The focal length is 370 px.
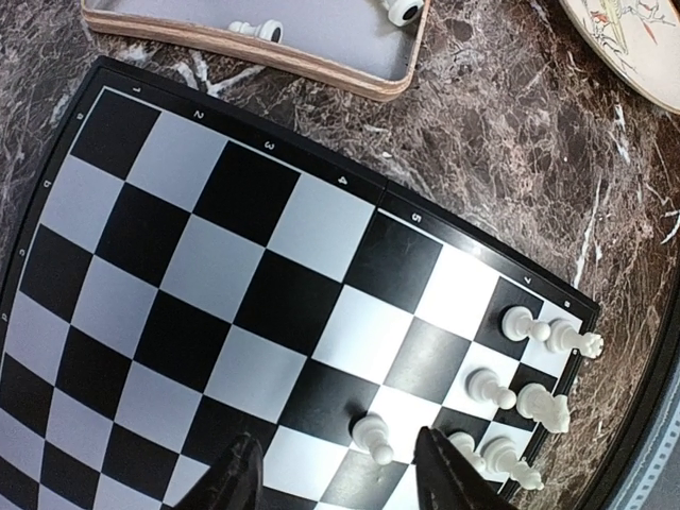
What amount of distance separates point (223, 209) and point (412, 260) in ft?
0.251

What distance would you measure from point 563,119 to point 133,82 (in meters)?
0.227

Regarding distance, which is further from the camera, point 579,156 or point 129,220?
point 579,156

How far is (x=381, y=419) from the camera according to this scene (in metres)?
0.143

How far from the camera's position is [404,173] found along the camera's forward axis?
0.160m

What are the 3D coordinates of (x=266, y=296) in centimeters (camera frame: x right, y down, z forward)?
(-2.4, 1.5, 13.5)

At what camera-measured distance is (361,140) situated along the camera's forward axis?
0.157m

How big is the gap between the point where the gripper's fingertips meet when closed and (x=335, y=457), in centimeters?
5.7

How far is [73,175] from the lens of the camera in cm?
12.2

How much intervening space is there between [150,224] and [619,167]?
10.68 inches

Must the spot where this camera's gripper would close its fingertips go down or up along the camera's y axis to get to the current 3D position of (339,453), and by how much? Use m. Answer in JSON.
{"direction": "down", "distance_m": 0.029}

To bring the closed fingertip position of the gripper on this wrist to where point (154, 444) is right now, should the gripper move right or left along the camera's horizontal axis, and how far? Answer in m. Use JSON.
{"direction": "left", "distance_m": 0.077}

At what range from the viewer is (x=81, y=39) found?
0.135m

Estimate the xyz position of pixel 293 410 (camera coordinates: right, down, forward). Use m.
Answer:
(-0.015, 0.062, 0.137)

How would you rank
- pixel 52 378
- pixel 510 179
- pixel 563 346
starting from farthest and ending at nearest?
pixel 510 179 → pixel 563 346 → pixel 52 378

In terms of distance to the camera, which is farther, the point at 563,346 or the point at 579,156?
the point at 579,156

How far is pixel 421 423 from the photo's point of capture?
146 mm

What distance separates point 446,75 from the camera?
0.164 meters

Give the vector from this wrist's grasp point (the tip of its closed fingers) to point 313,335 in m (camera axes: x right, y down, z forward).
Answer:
(-0.009, -0.024, 0.046)

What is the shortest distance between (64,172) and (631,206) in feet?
1.051

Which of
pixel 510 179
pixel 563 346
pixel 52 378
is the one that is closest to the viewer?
pixel 52 378

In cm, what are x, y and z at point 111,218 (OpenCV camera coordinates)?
(-8.6, -1.5, 12.5)

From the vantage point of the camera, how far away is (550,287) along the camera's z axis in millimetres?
156

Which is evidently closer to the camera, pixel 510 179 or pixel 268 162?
pixel 268 162

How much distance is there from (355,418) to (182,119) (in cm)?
14.0

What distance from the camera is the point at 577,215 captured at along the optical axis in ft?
0.582

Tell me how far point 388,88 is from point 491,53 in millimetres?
78
